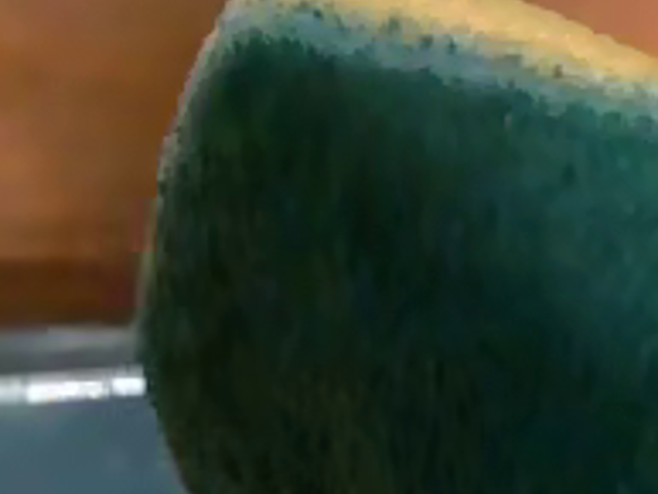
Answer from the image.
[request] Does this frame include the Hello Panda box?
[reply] No
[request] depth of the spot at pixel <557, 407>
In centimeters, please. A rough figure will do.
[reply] Approximately 8cm
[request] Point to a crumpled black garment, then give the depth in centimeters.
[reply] I can't see the crumpled black garment here.
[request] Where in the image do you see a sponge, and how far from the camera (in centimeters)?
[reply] <550, 356>, 8cm
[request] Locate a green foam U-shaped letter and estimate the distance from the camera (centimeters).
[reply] There isn't a green foam U-shaped letter in this view.
